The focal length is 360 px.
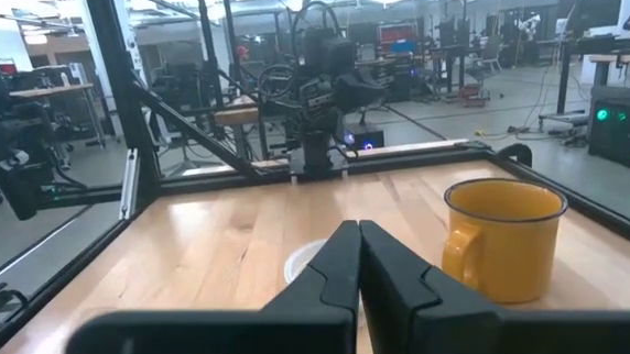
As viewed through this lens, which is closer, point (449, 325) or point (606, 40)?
point (449, 325)

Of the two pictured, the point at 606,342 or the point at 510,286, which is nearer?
the point at 606,342

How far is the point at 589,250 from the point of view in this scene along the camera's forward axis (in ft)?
1.339

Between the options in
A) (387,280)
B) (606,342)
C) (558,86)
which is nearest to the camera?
(606,342)

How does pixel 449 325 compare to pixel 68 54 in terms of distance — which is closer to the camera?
pixel 449 325

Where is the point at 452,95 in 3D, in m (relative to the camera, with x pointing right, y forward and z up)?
(1.934, 4.972, 1.156)

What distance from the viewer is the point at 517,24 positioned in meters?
4.621

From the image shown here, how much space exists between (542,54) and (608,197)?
9.775 ft

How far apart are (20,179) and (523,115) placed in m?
5.013

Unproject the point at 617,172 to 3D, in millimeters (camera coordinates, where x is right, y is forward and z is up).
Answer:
(2549, 2897, 43)

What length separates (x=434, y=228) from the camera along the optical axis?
1.656 ft

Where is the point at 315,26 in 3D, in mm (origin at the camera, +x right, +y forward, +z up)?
(1, 638, 268)

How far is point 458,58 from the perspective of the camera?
4851mm

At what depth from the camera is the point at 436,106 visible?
5.020 metres

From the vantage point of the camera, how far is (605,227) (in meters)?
0.448

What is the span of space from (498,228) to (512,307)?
0.087 m

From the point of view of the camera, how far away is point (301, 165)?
78.0 cm

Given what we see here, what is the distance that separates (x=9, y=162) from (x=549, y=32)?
5.667 meters

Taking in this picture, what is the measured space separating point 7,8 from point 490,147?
17.836ft

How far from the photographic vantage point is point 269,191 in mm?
720

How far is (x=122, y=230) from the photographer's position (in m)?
0.633

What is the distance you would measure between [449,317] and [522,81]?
5635 millimetres

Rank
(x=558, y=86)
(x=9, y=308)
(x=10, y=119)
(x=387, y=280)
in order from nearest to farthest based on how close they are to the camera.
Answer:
(x=387, y=280)
(x=9, y=308)
(x=10, y=119)
(x=558, y=86)
